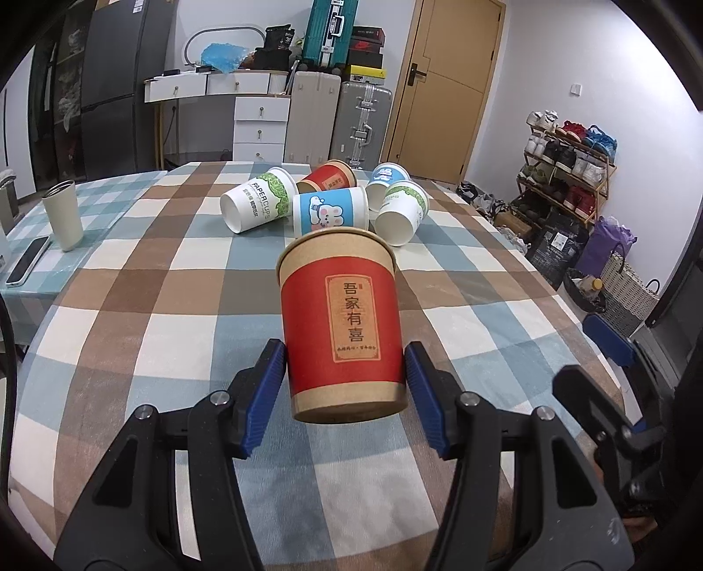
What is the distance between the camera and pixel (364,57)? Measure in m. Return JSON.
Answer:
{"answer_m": 1.452}
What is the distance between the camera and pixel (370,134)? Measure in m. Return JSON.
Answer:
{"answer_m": 1.667}
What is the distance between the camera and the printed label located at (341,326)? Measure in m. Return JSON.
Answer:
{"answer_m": 0.112}
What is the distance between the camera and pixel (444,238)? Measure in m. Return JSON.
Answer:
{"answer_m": 0.413}
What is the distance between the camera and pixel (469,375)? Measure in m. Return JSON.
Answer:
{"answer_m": 0.212}
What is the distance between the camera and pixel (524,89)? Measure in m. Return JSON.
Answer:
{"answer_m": 1.796}
